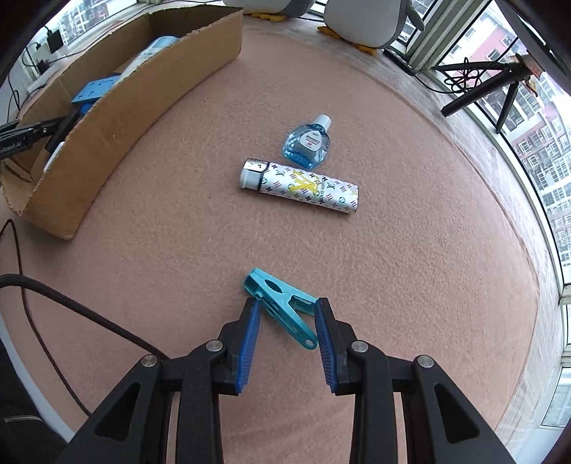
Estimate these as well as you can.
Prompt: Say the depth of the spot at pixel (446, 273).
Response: Relative to the camera, the spot at pixel (446, 273) sits at a depth of 16.0 centimeters.

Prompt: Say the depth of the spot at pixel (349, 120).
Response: Relative to the camera, the spot at pixel (349, 120) sits at a depth of 17.5 centimeters.

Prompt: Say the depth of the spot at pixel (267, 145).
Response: Relative to the camera, the spot at pixel (267, 145) sits at a depth of 15.4 centimeters.

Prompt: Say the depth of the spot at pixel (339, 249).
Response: Relative to the camera, the spot at pixel (339, 249) sits at a depth of 14.6 centimeters.

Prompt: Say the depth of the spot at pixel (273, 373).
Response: Relative to the camera, the spot at pixel (273, 373) sits at a depth of 12.3 centimeters.

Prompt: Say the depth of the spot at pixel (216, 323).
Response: Relative to the camera, the spot at pixel (216, 323) sits at a depth of 12.4 centimeters.

